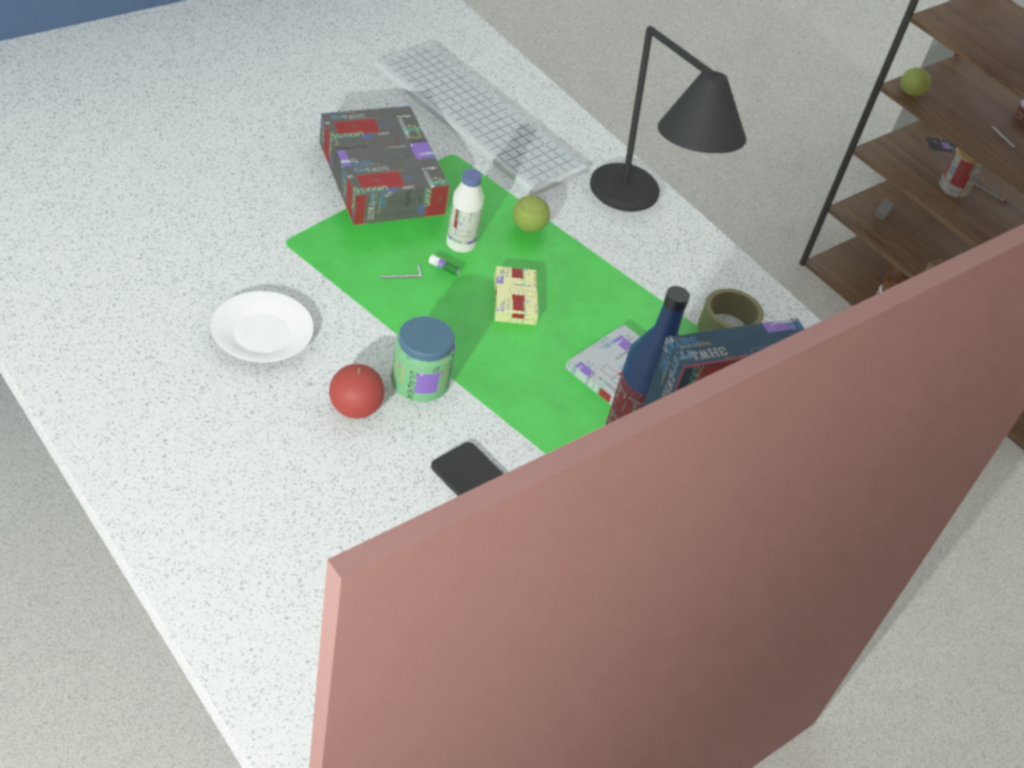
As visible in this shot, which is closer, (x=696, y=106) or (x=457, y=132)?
(x=696, y=106)

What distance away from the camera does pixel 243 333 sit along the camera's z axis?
1.859 m

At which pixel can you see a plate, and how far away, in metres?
(262, 326), 1.874 metres

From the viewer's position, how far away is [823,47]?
13.916 feet

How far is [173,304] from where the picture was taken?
188.2 cm

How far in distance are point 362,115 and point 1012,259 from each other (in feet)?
3.789

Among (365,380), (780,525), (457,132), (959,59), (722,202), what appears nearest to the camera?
(780,525)

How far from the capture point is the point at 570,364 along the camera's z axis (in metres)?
1.905

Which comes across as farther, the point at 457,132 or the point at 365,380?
the point at 457,132

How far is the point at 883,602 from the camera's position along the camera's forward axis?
213.6 cm

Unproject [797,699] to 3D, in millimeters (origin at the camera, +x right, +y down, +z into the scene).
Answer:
(496, 548, 2244)

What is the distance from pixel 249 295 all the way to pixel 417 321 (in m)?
0.276

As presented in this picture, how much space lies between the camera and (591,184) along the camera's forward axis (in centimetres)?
220.8

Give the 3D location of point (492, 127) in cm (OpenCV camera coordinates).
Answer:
(-3.4, -45.1, 226.9)

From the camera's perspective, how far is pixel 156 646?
2395 mm

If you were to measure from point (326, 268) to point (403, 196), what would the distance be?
0.179 meters

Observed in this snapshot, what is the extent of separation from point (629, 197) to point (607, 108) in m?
1.694

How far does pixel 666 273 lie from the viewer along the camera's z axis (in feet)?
6.891
